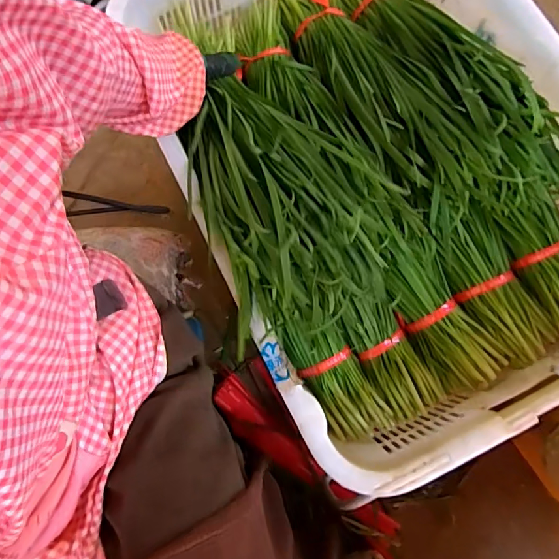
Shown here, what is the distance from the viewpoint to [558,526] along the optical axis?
0.77 metres

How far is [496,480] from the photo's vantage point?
888 millimetres

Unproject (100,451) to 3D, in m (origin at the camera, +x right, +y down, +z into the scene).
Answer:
(-0.147, 0.140, 0.350)

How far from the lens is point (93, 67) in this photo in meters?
0.27

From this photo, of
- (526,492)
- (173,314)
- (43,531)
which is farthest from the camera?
(526,492)

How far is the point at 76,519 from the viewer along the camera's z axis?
38.1 cm

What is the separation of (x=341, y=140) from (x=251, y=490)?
1.259 ft

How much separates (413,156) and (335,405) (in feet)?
1.05

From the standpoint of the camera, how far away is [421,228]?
53.8cm

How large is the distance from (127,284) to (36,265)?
0.20 meters

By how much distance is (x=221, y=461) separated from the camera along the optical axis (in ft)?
1.28

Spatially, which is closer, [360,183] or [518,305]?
[360,183]

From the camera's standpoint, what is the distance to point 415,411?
57.6 cm

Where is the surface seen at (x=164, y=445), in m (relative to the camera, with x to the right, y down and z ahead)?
(-0.098, 0.141, 0.368)

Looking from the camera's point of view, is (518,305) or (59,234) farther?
(518,305)

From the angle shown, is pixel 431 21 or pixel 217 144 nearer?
pixel 217 144

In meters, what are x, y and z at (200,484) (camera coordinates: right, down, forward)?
(-0.067, 0.171, 0.365)

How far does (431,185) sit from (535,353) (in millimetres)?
255

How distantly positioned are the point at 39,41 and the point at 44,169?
8.1 cm

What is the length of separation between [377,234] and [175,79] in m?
0.28

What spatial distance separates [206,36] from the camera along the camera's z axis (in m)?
0.62

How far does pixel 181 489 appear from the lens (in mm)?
356

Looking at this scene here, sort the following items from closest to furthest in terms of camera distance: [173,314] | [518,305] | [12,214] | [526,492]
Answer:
1. [12,214]
2. [173,314]
3. [518,305]
4. [526,492]
